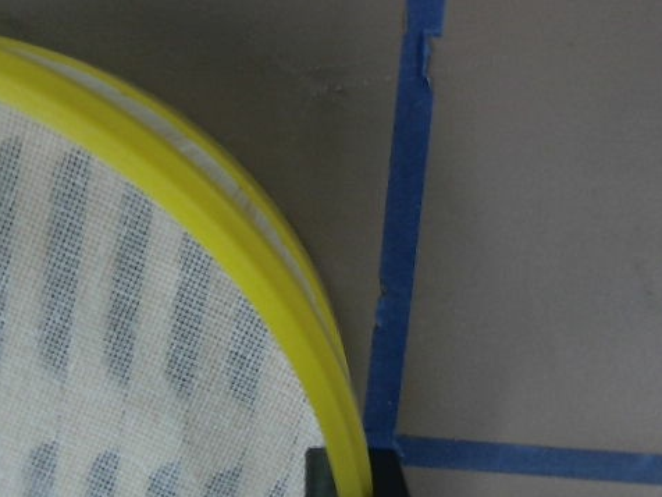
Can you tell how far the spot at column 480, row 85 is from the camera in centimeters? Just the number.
17.4
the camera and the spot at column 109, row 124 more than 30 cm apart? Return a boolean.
False
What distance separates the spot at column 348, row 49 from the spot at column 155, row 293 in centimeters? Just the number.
8.1
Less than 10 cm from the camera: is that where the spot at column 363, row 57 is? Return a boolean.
False
